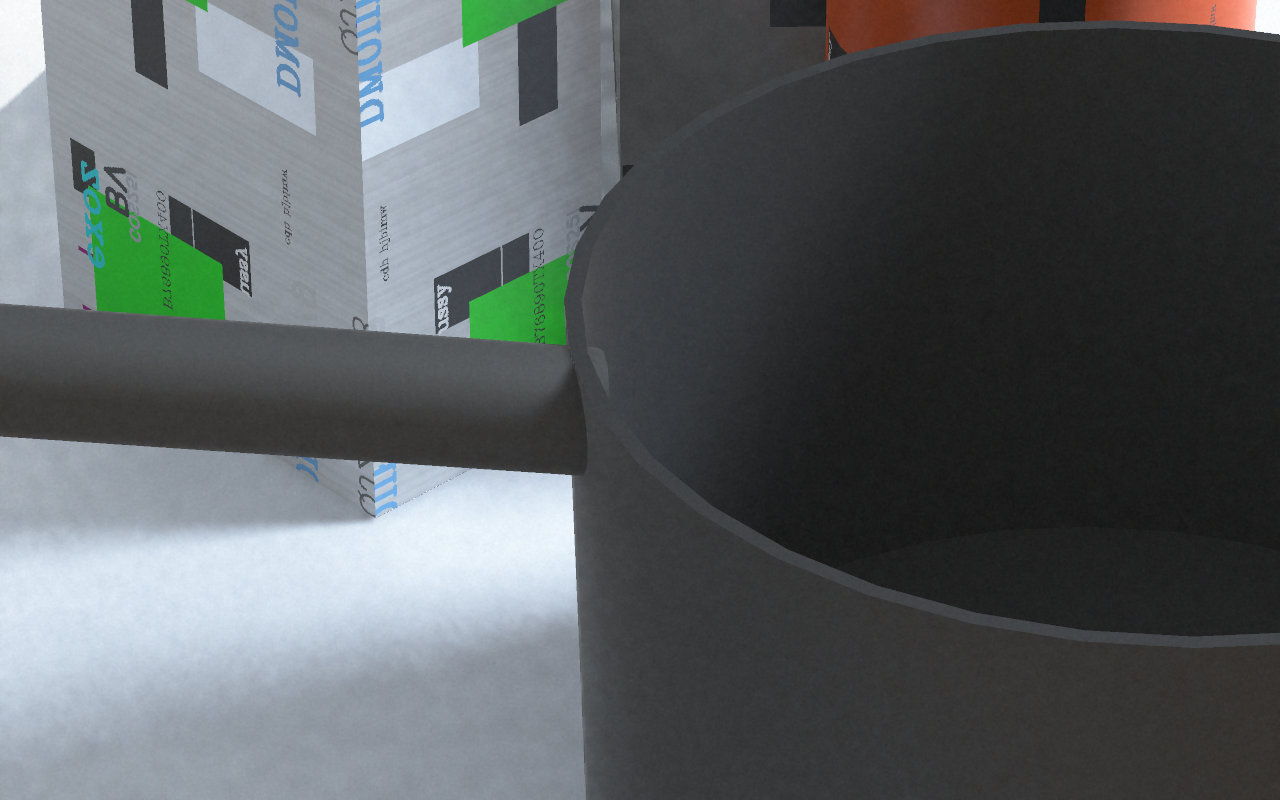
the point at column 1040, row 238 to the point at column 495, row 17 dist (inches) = 4.5
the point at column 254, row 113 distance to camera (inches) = 38.4
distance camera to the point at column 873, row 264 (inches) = 37.3
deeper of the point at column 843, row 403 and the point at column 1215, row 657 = point at column 843, row 403
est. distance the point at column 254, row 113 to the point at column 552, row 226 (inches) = 2.6
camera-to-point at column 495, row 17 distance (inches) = 38.0
